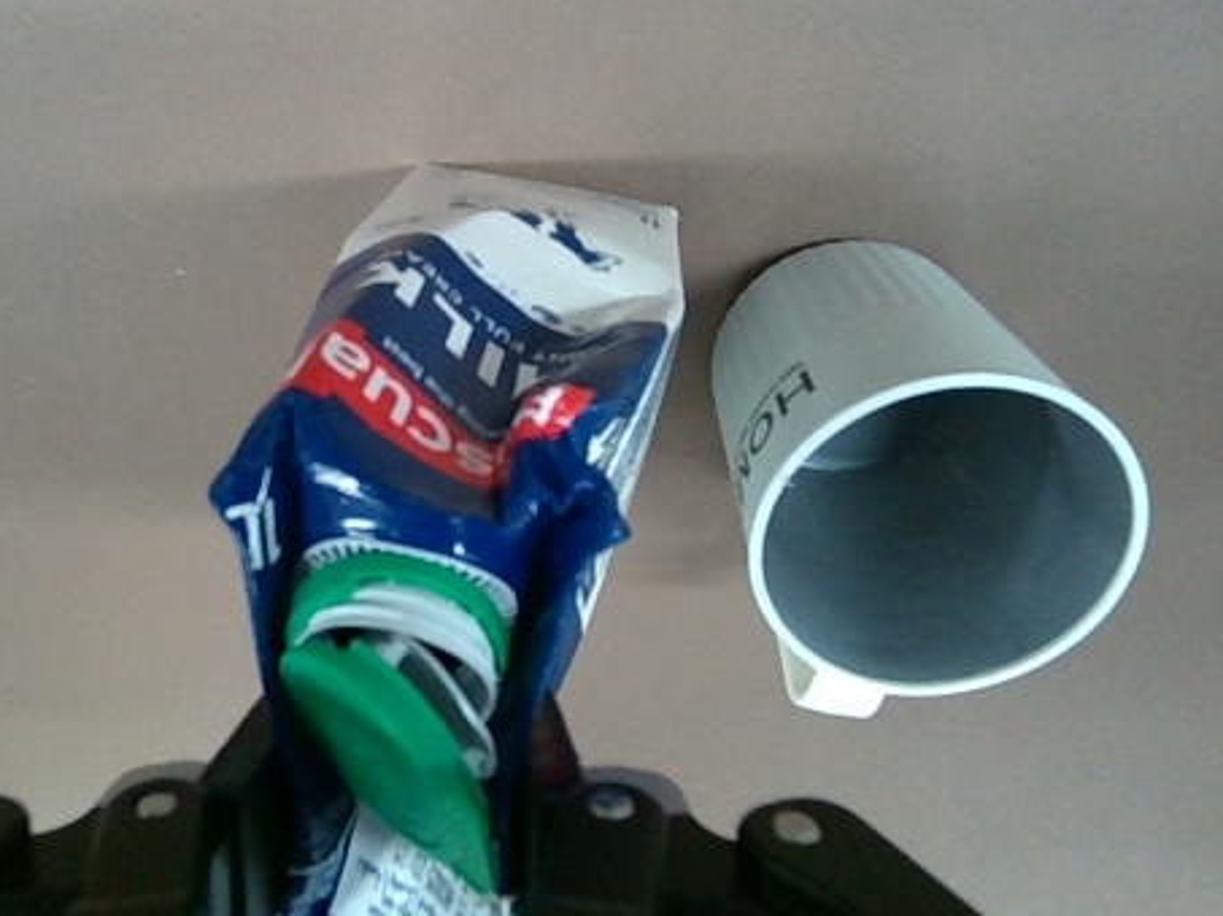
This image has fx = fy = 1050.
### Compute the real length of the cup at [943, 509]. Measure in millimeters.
112

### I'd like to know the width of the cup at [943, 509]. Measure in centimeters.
7.5

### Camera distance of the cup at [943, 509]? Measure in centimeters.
29.1

